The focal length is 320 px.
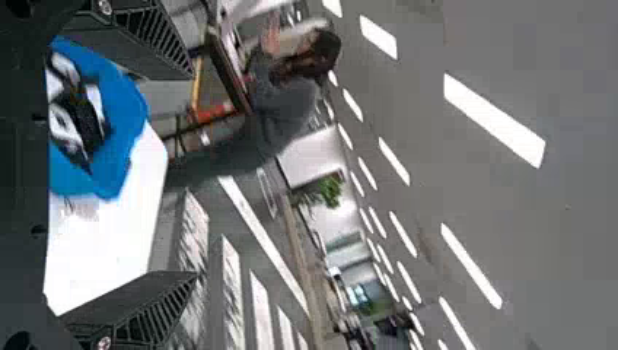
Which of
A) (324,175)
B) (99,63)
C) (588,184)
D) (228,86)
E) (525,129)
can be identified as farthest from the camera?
(324,175)

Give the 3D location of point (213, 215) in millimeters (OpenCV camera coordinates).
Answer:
(-1062, 440, 3365)

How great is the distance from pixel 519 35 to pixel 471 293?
3467 mm

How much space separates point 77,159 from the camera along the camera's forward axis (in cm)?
49.6

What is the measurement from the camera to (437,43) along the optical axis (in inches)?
120.08

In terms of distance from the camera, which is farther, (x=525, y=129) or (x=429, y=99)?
(x=429, y=99)

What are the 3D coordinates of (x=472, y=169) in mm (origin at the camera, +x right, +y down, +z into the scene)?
(1649, -40, 3256)

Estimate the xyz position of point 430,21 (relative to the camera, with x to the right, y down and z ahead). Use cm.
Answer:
(112.8, -146.9, 302.1)

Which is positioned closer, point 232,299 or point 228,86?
point 228,86

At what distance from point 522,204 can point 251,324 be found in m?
2.76

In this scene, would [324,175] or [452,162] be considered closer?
[452,162]

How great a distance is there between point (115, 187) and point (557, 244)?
118.07 inches

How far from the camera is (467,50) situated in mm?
2685

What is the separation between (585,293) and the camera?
2337 mm

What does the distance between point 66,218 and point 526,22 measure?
2545 millimetres

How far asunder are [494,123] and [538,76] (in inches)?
21.44

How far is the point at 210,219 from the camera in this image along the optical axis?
3.23 meters

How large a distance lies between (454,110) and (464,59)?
588mm

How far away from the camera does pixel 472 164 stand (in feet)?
10.57

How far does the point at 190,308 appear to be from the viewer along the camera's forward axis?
217.2 cm

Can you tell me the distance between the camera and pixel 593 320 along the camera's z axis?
92.47 inches

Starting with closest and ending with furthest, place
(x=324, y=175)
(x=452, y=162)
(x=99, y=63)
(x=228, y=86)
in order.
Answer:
(x=99, y=63) → (x=228, y=86) → (x=452, y=162) → (x=324, y=175)

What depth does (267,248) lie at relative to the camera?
5039 millimetres
